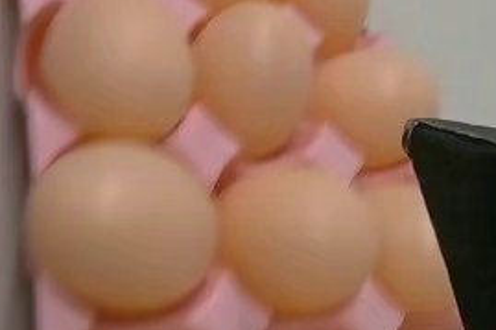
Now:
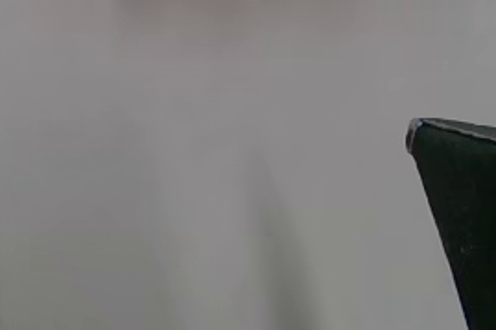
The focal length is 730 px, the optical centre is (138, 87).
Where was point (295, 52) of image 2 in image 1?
out of view
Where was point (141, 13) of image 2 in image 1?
out of view
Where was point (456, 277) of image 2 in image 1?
on the gripper
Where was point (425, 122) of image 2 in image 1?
on the gripper
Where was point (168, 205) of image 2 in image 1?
out of view
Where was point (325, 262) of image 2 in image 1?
out of view
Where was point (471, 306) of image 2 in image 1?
on the gripper
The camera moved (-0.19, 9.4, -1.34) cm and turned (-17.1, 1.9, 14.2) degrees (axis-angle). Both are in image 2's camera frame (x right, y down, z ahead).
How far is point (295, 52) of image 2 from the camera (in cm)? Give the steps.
In image 1: out of view, so can't triangulate
Depth by eye ≈ 20.0 cm
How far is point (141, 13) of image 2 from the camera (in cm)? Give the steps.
In image 1: out of view, so can't triangulate
Depth by eye ≈ 19.0 cm
